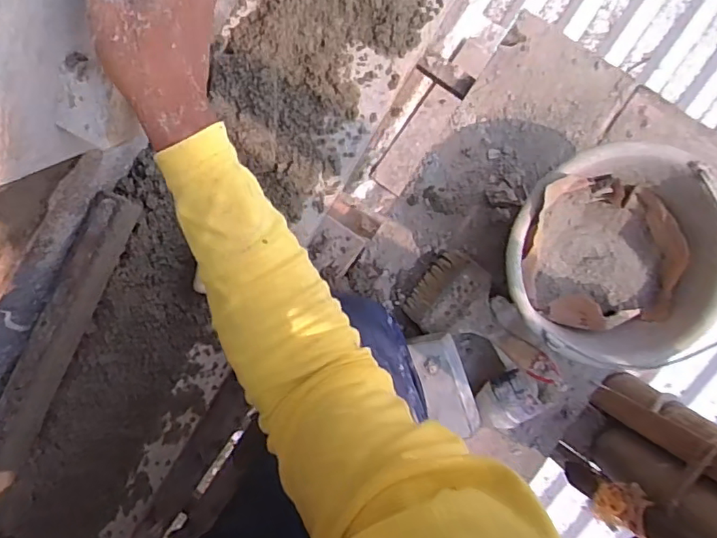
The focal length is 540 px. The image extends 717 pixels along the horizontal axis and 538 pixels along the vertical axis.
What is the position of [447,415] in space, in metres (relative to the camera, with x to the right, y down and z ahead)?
(0.114, 0.190, 0.706)

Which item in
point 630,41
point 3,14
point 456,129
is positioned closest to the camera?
point 3,14

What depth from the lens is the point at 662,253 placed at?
2.270 feet

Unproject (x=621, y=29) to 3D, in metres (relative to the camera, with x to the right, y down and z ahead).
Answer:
(0.868, -0.793, 1.837)

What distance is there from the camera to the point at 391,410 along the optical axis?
0.35 metres

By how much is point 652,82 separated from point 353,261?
171.8 cm

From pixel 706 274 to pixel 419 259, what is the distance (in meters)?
0.34

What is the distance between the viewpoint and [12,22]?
0.32 meters

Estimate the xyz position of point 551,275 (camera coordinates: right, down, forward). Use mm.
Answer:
(240, 8, 686)

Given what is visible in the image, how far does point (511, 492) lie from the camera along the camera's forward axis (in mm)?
261

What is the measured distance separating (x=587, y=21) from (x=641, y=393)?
1.46 metres

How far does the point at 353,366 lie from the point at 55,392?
1.554ft

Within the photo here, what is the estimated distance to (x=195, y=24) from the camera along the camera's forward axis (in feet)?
1.10

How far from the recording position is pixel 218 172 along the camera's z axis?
0.36m

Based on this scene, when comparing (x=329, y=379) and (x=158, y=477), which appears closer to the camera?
(x=329, y=379)

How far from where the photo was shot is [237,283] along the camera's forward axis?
378 millimetres

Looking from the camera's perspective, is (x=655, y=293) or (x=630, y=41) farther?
(x=630, y=41)

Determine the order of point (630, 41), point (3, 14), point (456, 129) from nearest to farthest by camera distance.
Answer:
1. point (3, 14)
2. point (456, 129)
3. point (630, 41)

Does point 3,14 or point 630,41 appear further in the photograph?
point 630,41

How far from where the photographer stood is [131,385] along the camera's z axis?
68.1 centimetres

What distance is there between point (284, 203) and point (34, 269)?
1.013 ft

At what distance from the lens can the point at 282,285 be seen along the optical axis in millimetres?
385

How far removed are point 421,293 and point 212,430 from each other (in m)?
0.37
